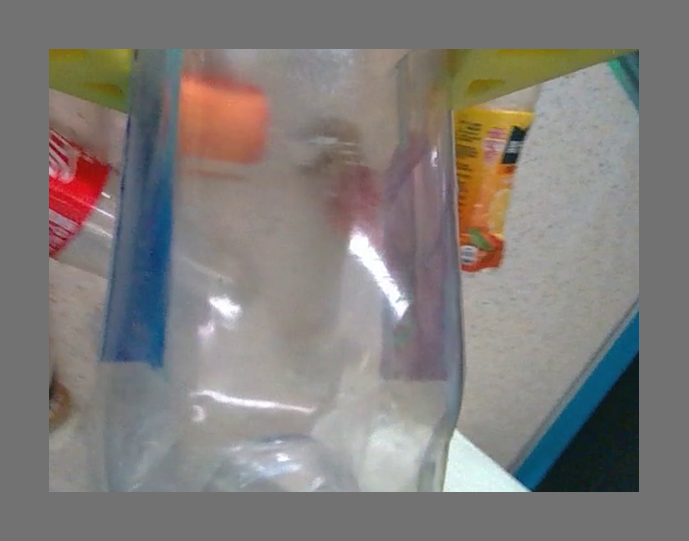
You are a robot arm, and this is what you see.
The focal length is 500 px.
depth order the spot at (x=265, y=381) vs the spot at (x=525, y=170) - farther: the spot at (x=525, y=170)
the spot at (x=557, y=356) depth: 59 cm
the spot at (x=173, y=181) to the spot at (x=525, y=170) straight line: 44 cm
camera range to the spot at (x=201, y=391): 6 cm
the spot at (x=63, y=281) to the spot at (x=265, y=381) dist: 30 cm
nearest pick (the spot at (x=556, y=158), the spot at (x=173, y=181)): the spot at (x=173, y=181)
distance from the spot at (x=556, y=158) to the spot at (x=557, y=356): 24 cm
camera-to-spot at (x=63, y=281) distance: 31 cm
